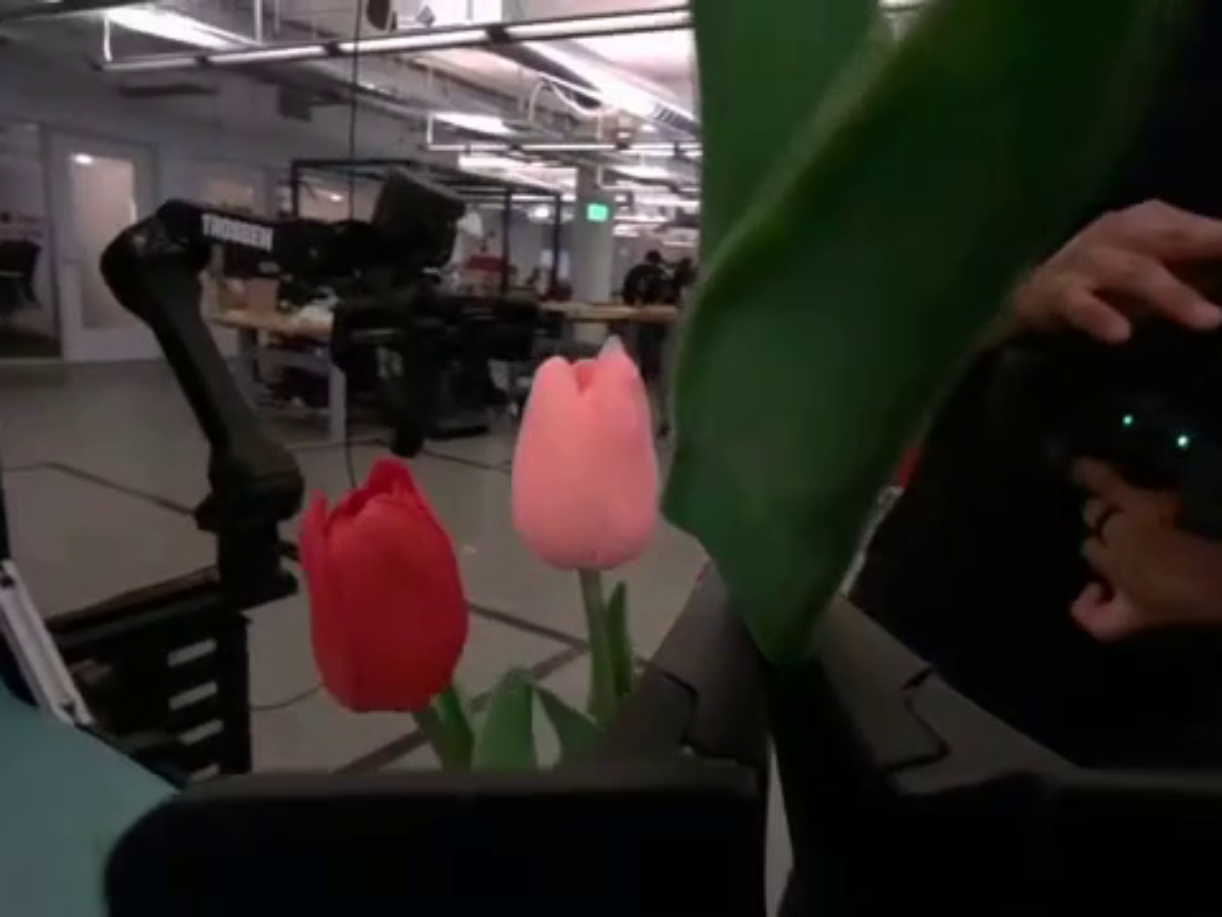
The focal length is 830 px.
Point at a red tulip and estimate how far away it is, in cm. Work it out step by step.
Pixel: (385, 592)
Opposite edges: (310, 605), (459, 570)
Size in pixels = sqrt((459 - 310)^2 + (605 - 570)^2) = 153 px
Actual size: about 2.9 cm
Depth = focal length * actual size / size in pixels = 830 * 2.9 / 153 = 15.7 cm
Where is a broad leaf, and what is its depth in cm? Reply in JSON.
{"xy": [902, 281], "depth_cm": 6.7}
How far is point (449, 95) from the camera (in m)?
5.29
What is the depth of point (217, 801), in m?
0.04
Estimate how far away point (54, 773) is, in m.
0.56
